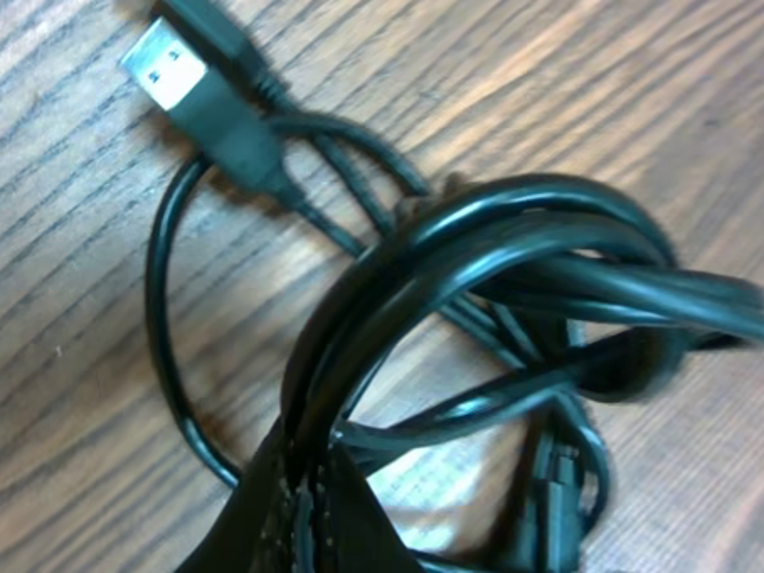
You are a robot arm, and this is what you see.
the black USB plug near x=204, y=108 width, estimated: 13 mm
